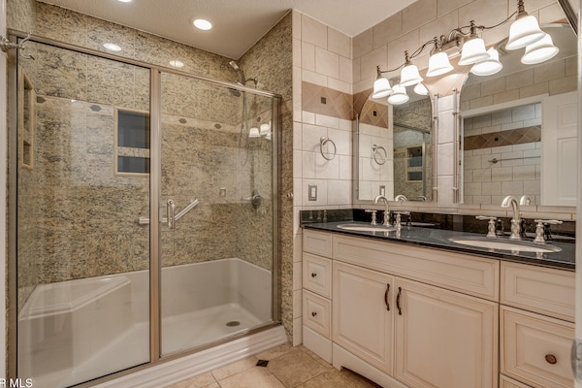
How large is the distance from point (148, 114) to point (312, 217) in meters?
1.32

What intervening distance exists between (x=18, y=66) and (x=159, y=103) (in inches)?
24.9

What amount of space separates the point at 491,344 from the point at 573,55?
1.42 m

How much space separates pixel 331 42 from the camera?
2.25 m

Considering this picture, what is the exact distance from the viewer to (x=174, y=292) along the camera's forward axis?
2.03m

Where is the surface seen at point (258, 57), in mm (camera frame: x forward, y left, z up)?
(2472, 291, 1223)

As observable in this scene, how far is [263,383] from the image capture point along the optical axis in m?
1.62

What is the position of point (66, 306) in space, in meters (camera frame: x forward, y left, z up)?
(1.69, 1.37, -0.69)

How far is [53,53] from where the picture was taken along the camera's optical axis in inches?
57.2

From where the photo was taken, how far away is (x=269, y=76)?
2.31 metres

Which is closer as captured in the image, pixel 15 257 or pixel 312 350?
pixel 15 257

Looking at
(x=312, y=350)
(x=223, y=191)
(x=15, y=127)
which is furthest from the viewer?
(x=223, y=191)

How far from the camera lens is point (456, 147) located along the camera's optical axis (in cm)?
175

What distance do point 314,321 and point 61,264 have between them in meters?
1.74

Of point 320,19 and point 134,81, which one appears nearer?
point 134,81

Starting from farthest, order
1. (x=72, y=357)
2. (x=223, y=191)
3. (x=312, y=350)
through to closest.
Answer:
(x=223, y=191), (x=312, y=350), (x=72, y=357)

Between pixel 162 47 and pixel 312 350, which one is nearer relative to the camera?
pixel 312 350

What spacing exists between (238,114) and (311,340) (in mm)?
1810

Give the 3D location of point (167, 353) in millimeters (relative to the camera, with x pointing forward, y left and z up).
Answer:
(1696, 761, -983)

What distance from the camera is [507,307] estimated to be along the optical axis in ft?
3.44

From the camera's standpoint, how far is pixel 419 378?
1.34 metres

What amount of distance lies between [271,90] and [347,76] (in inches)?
26.7

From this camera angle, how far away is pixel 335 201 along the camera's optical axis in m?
2.27
